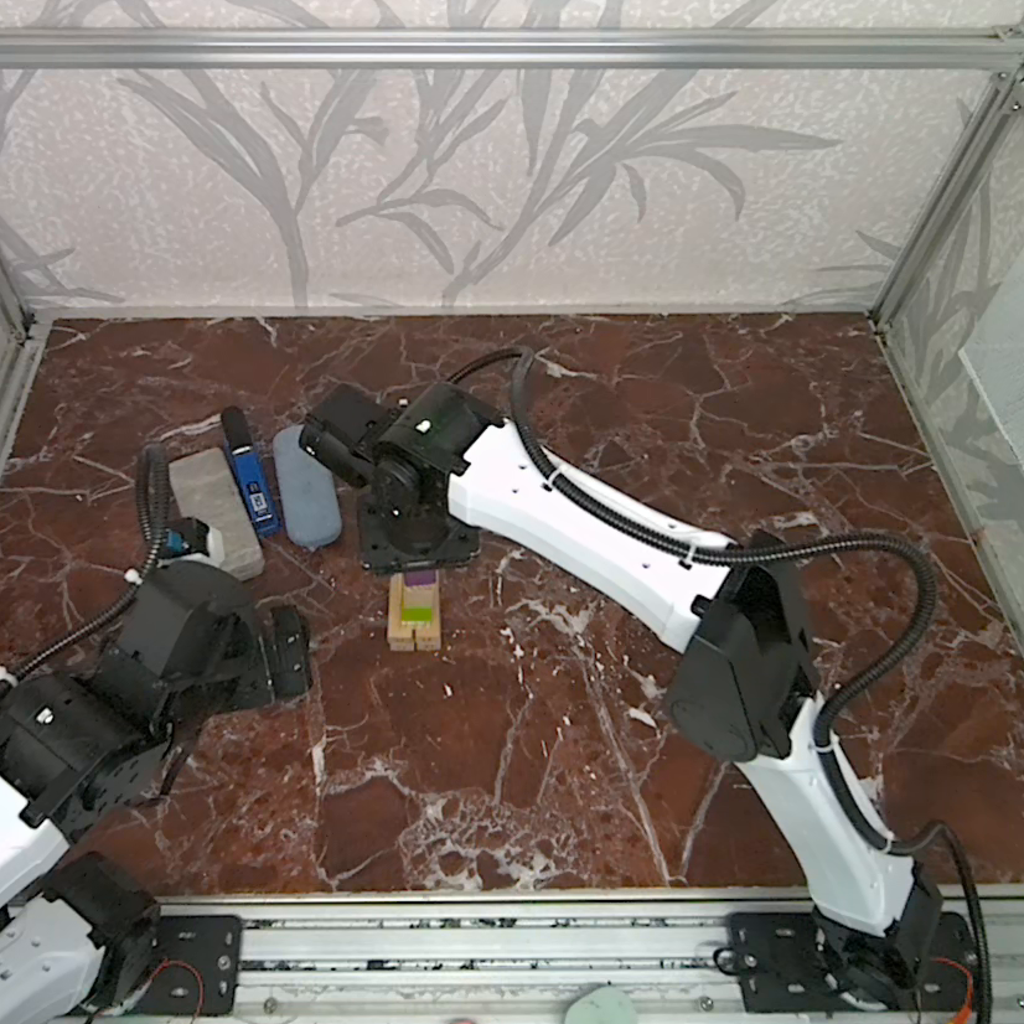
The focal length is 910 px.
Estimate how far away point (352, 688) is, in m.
0.91
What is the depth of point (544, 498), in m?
0.58
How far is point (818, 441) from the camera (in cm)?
111.6
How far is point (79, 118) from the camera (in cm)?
105.3
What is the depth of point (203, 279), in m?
1.25
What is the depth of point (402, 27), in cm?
97.7
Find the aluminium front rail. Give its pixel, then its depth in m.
(498, 966), 0.766 m
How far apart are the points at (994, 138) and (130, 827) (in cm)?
116.2
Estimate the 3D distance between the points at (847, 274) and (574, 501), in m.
0.86
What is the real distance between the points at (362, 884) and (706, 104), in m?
0.89
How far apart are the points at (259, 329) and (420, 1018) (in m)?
0.80
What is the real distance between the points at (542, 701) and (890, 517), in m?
0.47
